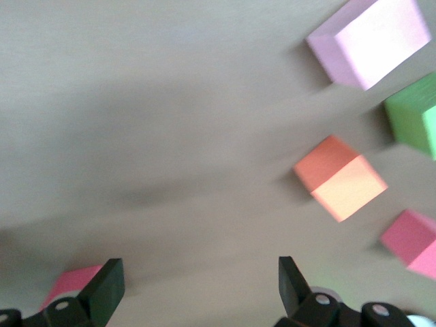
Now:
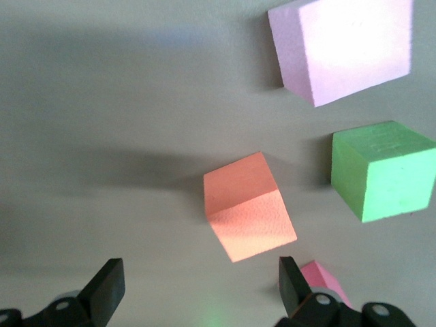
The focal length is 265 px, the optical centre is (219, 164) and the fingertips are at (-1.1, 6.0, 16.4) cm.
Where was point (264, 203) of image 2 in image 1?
[351, 169]
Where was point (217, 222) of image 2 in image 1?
[320, 194]
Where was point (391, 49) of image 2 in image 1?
[409, 31]
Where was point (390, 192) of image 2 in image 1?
out of view
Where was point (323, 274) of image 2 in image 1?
[418, 218]
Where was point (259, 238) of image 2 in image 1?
[356, 196]
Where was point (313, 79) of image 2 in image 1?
[359, 73]
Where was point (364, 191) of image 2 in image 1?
[426, 136]
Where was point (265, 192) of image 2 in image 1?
[348, 161]
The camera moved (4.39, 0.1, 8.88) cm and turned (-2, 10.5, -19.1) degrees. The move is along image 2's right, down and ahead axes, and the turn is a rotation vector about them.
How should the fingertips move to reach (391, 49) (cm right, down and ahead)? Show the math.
In image 1: (409, 31)
Lens distortion: small
Without the rotation = (409, 31) rotated by (2, -10.5, 19.1) degrees = (376, 91)
Parallax in y = 91 − 49 = 42 px
Pixels from centre = 91 − 164 = -73 px
Depth = (focal length × move down − pixels from centre × move ahead) ÷ parallax = (265 × 0.1 − (-73) × 8.88) ÷ 42 = (26.5 − (-648.24)) ÷ 42 = 674.74 ÷ 42 = 16.1 cm
Right of the camera ≈ 10.6 cm
Down from the camera ≈ -7.1 cm
Offset = (right, down, depth) − fingertips = (10.6, -7.1, 16.1) − (-1.1, 6.0, 16.4) = (11.7, -13.1, -0.3) cm
Between the fingers? no
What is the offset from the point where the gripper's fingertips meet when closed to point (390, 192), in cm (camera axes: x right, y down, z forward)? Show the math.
In image 1: out of view, so can't triangulate
Depth by eye ≈ 21.5 cm
Right of the camera ≈ 14.1 cm
Down from the camera ≈ 2.3 cm
Offset = (right, down, depth) − fingertips = (14.1, 2.3, 21.5) − (-1.1, 6.0, 16.4) = (15.2, -3.7, 5.1) cm
Between the fingers? no
